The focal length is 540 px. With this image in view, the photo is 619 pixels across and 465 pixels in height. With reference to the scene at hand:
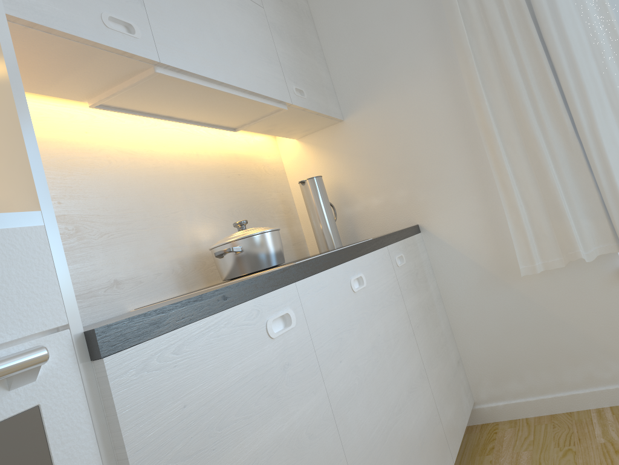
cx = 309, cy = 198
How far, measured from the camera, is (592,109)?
212 centimetres

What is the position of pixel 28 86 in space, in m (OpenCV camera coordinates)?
(-0.69, -0.27, 1.31)

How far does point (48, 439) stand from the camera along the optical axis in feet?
2.07

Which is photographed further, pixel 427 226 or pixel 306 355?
pixel 427 226

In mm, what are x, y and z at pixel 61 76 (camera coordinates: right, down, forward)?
(-608, -299, 1311)

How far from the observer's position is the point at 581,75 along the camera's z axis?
214 cm

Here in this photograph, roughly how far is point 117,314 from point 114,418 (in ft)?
2.85

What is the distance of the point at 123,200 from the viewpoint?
1.68 metres

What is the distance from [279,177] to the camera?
273cm

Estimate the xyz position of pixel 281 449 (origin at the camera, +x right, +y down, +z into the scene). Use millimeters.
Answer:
(-52, 471, 1007)

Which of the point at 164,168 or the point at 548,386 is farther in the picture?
the point at 548,386

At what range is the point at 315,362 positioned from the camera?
1.22 metres

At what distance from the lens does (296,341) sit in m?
1.18

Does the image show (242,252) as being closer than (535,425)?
Yes

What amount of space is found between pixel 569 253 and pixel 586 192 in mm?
256

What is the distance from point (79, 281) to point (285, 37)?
1350 mm

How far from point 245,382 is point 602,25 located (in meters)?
2.02

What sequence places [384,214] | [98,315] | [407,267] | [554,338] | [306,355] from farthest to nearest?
[384,214]
[554,338]
[407,267]
[98,315]
[306,355]

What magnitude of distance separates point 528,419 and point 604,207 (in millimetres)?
974

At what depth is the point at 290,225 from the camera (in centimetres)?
268

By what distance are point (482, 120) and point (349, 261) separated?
111 cm

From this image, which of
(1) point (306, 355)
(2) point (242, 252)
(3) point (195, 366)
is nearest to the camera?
(3) point (195, 366)

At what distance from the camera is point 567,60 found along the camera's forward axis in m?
2.19
